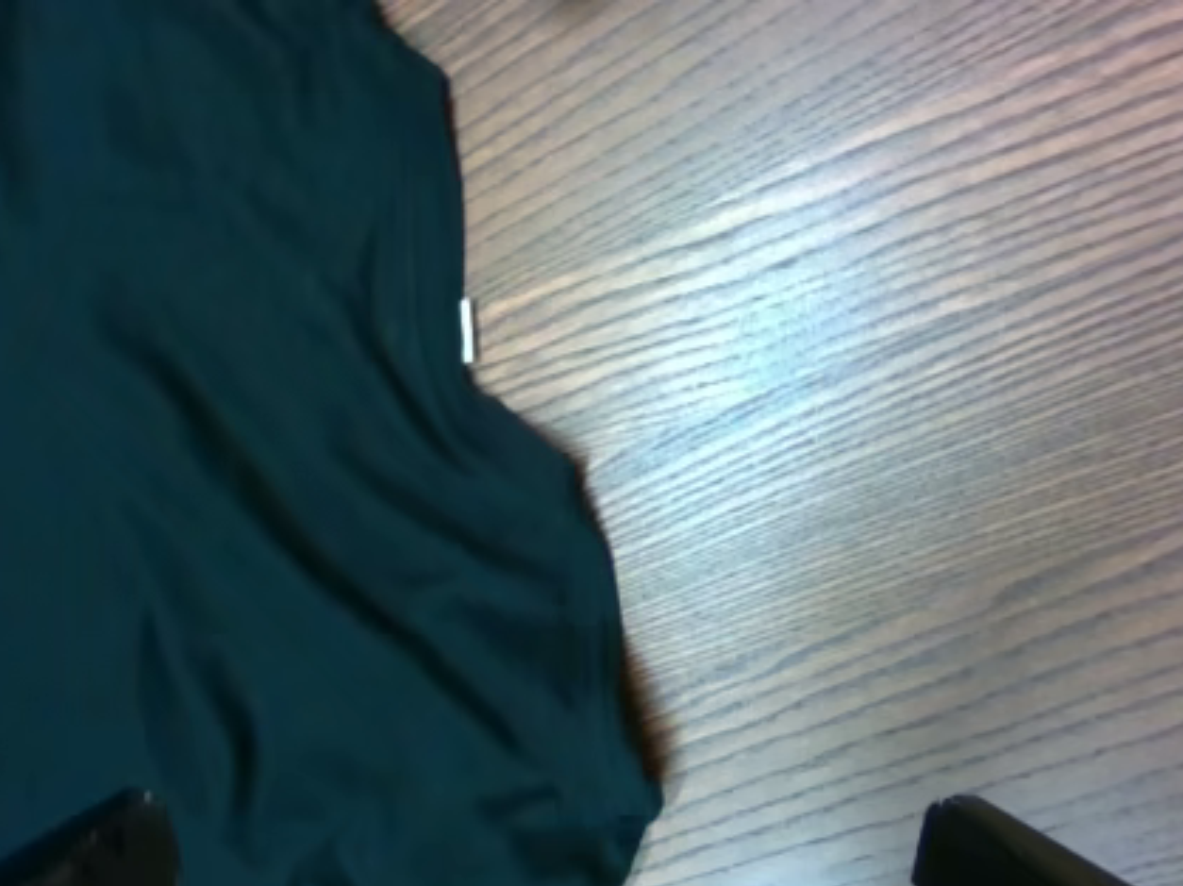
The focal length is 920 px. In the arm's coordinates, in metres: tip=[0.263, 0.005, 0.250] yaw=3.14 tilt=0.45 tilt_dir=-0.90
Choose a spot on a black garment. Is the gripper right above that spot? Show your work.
Black garment: pixel (108, 519)
Where the gripper would land: (751, 548)
Error right in the image ≈ -0.299 m
Error up in the image ≈ 0.001 m
Image right, in the arm's axes = (cos(yaw), sin(yaw)) = (cos(3.14), sin(3.14)) = (-1.000, 0.002)
Image up, in the arm's axes = (-sin(yaw), cos(yaw)) = (-0.002, -1.000)
Move = error right · image right + error up · image up = -0.299 · (-1.000, 0.002) + 0.001 · (-0.002, -1.000) = (0.299, -0.002) m
Goal = tip + move = (0.263, 0.005) + (0.299, -0.002) = (0.562, 0.003) m
Length of the move = √(0.299² + (-0.002)²) = 0.299 m
Lined up (within 0.02 m)? 0.299 ≥ 0.02, so no
